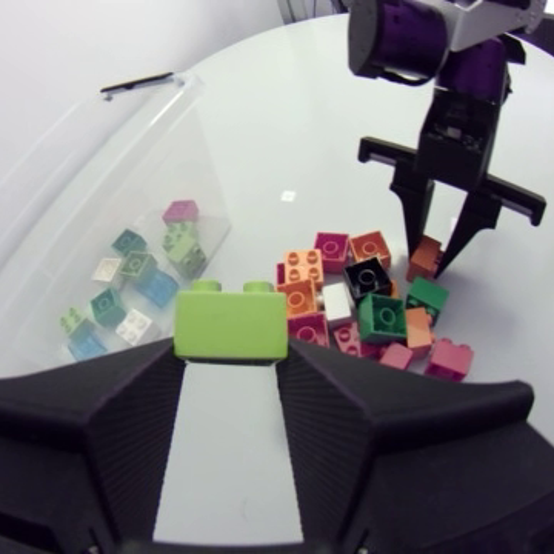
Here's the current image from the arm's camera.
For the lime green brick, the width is 0.019m.
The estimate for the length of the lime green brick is 0.030m.
